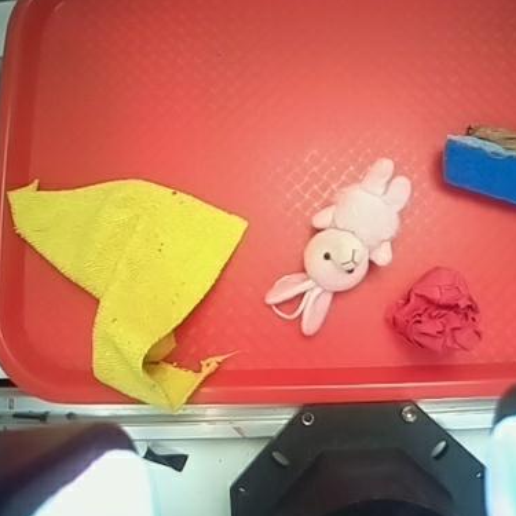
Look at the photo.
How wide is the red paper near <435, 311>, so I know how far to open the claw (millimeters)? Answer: The red paper near <435, 311>: about 47 millimeters.
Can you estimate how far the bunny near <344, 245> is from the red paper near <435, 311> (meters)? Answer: 0.063 meters
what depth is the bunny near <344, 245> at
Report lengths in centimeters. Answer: 25.1 centimeters from the camera.
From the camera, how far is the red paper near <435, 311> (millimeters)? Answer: The depth is 255 millimeters.
